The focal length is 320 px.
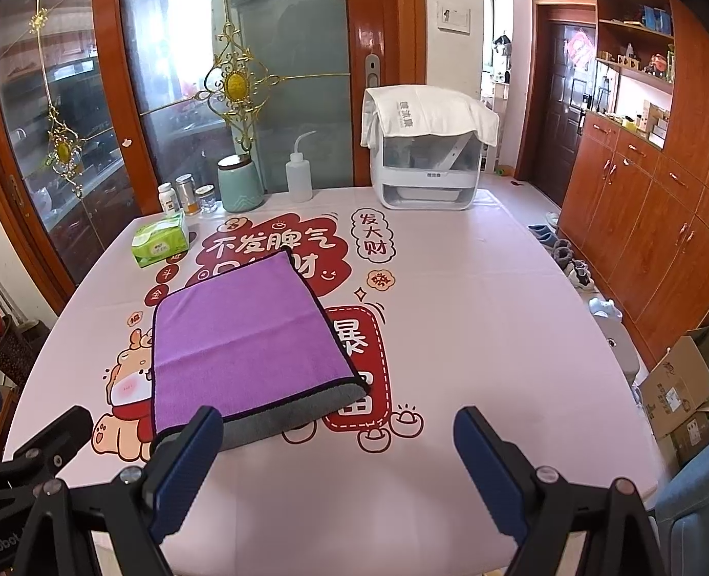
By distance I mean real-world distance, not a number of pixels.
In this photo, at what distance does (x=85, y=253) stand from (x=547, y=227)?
2892 millimetres

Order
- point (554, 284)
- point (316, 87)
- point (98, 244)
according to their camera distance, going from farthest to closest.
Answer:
point (98, 244) → point (316, 87) → point (554, 284)

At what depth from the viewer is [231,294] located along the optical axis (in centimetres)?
52.6

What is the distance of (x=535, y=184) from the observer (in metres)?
2.845

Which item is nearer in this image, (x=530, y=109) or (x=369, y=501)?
(x=369, y=501)

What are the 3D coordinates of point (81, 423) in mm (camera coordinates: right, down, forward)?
(-129, 59, 94)

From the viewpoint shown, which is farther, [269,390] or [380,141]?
[380,141]

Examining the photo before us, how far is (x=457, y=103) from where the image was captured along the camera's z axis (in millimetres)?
583

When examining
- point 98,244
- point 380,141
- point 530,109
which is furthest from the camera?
point 530,109

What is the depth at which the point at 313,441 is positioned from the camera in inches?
13.33

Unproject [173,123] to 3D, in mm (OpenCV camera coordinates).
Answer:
(-500, -487, 694)

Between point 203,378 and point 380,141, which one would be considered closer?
point 203,378

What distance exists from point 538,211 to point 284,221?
100.48 inches

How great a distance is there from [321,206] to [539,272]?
1.760 ft

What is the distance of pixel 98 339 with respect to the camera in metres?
0.453

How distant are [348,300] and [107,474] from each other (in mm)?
469

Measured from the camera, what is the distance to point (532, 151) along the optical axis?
2.730m

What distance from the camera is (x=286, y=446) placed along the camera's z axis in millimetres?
332

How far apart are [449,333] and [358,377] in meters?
0.168

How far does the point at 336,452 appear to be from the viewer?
0.328 m

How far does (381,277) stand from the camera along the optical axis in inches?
22.14

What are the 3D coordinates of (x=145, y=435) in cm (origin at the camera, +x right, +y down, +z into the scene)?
(-28.8, 19.6, 32.5)

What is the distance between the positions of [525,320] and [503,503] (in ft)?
1.587
